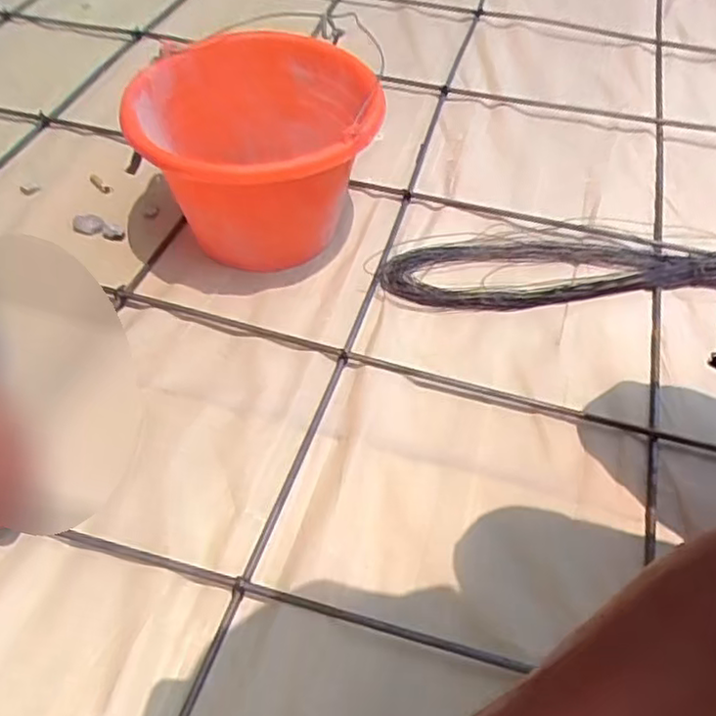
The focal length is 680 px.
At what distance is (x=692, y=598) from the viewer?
0.29 metres

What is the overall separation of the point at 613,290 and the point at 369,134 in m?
0.31

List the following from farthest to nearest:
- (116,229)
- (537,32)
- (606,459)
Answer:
(537,32) > (116,229) > (606,459)

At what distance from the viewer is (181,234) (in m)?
0.69

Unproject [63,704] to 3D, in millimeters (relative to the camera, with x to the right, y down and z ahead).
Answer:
(-195, 229, 452)

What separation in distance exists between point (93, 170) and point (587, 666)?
67.1 centimetres

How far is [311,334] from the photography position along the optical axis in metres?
0.64

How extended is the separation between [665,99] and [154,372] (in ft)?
2.51

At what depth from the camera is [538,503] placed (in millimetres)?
562

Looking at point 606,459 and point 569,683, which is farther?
point 606,459

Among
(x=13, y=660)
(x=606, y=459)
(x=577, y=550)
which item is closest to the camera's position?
(x=13, y=660)

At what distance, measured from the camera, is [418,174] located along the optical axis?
84.4 centimetres

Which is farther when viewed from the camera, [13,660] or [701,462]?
[701,462]

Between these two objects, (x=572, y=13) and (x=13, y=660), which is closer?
(x=13, y=660)

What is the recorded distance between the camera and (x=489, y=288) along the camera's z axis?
2.284 feet

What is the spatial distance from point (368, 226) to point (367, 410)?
9.95 inches

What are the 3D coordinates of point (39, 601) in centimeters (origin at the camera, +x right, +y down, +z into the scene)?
(-22.9, 17.5, 49.1)

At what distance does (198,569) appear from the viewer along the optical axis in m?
0.50

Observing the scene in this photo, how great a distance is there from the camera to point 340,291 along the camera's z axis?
0.70 meters

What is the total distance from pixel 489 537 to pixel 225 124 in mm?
496

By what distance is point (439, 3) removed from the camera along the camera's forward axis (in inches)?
39.53

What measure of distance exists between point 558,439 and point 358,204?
0.34m

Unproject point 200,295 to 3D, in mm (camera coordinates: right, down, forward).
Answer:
(-154, -61, 667)
